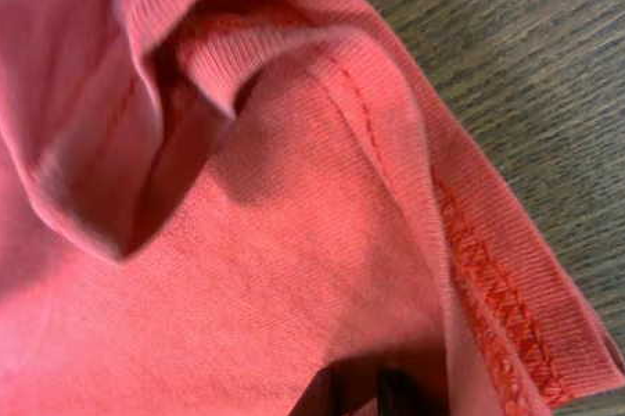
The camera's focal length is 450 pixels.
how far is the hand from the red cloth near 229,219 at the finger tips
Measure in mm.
46 millimetres
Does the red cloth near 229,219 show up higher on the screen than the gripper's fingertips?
yes
